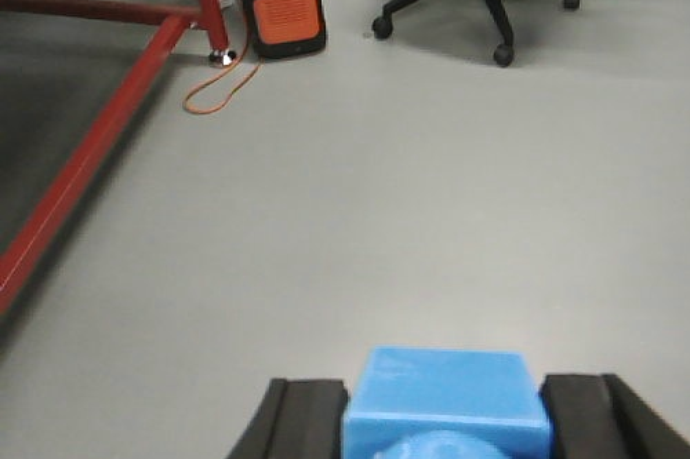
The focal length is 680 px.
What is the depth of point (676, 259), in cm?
151.4
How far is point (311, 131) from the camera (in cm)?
176.1
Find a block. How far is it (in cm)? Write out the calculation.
Pixel: (439, 410)
Edges: (346, 408), (550, 447)
Apparent span = √((550 − 346)² + (447 − 408)²) = 208 px
Actual span ≈ 3.2 cm
Depth = focal length × actual span ÷ apparent span = 680 × 3.2 ÷ 208 = 10.5 cm
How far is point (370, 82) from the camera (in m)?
1.891
